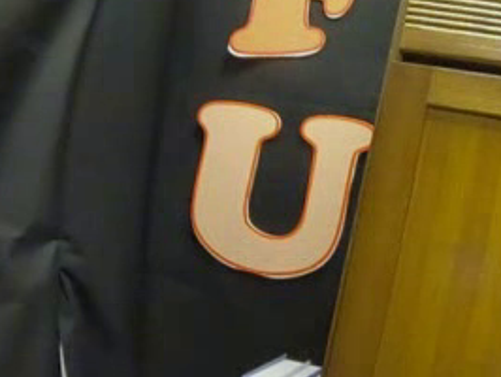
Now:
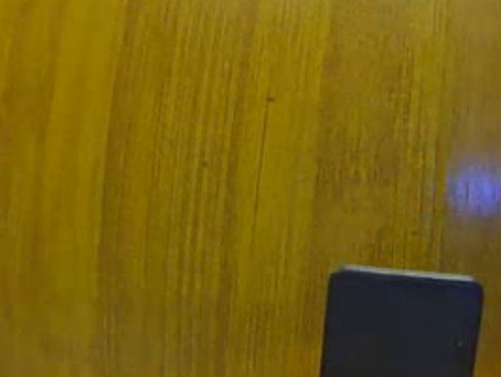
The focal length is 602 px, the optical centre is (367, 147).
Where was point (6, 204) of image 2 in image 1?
[498, 309]
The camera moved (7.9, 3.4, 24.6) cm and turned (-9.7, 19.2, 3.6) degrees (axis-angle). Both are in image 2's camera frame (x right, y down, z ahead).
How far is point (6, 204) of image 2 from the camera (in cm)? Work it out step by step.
Same point in image 1: (498, 309)
Lens distortion: too large to triangulate
Depth ≈ 17.6 cm
